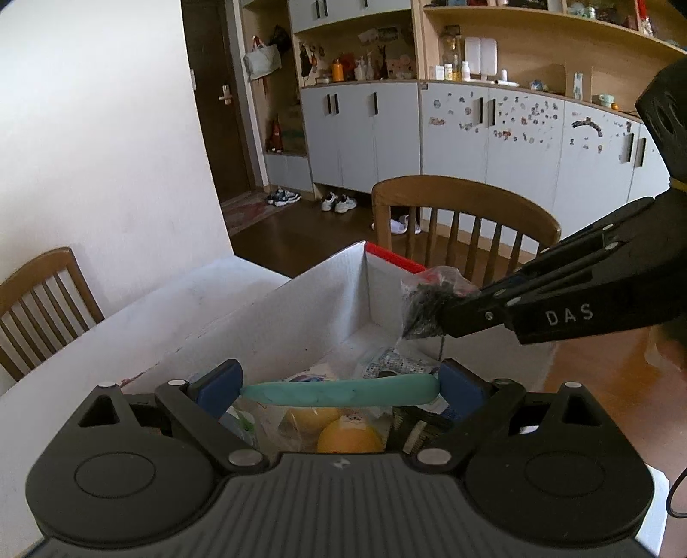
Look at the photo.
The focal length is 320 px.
[request] Which of these two is further from the camera: pixel 380,47, pixel 544,138? Answer in a sentence.
[reply] That would be pixel 380,47.
[request] Pixel 345,123 further away than pixel 586,471? Write 1 for yes and 0 for no.
[reply] 1
[request] Need depth of pixel 325,126 from the camera. Answer in a sentence.
[reply] Its depth is about 7.0 feet.
[request] I want to know how far pixel 276,189 is from the camera. Tell me briefly.
[reply] Somewhere near 9.6 feet.
